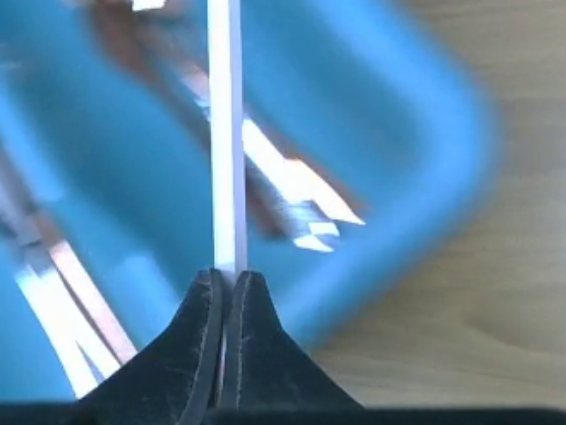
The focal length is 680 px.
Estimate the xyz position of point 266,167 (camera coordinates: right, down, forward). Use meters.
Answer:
(-0.007, -0.020, 0.296)

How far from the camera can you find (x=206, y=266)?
0.30 metres

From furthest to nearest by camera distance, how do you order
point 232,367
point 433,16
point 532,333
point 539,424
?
point 433,16, point 532,333, point 232,367, point 539,424

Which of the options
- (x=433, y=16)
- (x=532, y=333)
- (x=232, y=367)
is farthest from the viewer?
(x=433, y=16)

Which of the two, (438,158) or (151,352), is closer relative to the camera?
(151,352)

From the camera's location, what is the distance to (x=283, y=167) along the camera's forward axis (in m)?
0.29

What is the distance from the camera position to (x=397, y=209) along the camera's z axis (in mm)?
197

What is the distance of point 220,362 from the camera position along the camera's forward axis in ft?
0.31

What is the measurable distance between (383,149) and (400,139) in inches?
1.58

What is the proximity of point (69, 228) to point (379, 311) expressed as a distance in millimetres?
132

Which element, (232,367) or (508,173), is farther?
(508,173)

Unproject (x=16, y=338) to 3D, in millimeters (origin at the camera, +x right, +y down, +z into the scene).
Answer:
(-136, 64, 338)

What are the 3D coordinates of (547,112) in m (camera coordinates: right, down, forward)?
(0.105, -0.040, 0.268)

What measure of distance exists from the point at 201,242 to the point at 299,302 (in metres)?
0.11

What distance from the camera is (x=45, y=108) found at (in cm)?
30.2

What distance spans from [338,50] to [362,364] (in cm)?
13.7

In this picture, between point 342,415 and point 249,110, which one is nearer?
point 342,415

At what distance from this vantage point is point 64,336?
329 millimetres

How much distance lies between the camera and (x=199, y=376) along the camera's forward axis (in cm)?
8.8

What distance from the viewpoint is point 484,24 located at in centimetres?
28.0

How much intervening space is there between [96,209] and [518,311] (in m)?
0.17

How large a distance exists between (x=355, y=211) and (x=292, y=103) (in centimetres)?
5.2

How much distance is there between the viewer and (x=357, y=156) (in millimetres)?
266
